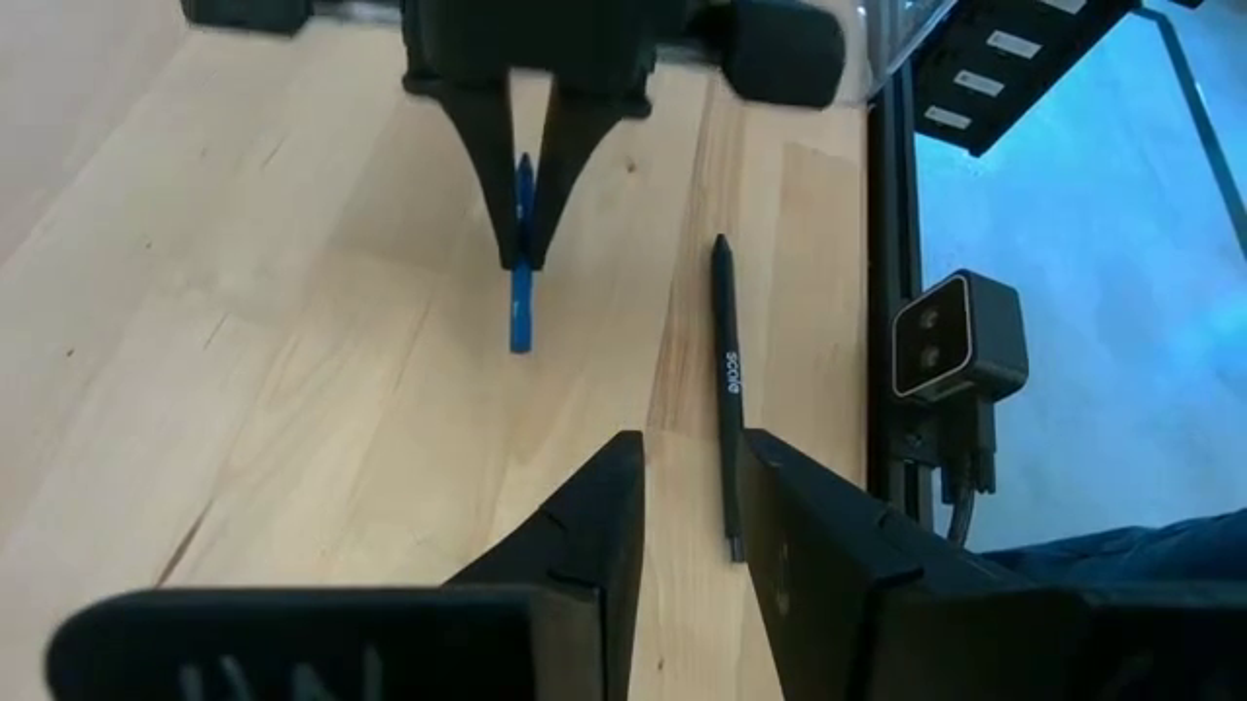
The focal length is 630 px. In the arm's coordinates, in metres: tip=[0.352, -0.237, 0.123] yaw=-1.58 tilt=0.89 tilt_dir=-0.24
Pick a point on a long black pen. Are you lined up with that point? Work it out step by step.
Long black pen: pixel (725, 392)
Going straight down, the gripper lands at: (557, 587)
Error right in the image ~ 0.064 m
Error up in the image ~ 0.078 m
Image right, in the arm's axes = (cos(yaw), sin(yaw)) = (cos(-1.58), sin(-1.58)) = (-0.009, -1.000)
Image up, in the arm's axes = (-sin(yaw), cos(yaw)) = (1.000, -0.009)
Move = error right * image right + error up * image up = 0.064 * (-0.009, -1.000) + 0.078 * (1.000, -0.009) = (0.077, -0.065) m
Target = tip + move = (0.352, -0.237) + (0.077, -0.065) = (0.429, -0.302) m
Distance to move = sqrt(0.077**2 + (-0.065)**2) = 0.101 m
Lined up (within 0.02 m)? 0.101 >= 0.02, so no
